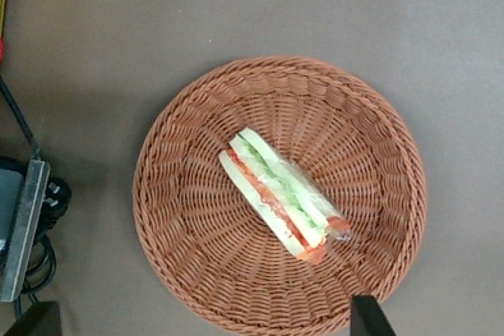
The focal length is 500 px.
For the basket at <199, 262> versus the sandwich in the camera frame, the vertical direction is down.
Which way the basket at <199, 262> moves to reach the sandwich, left or right in the image: right.
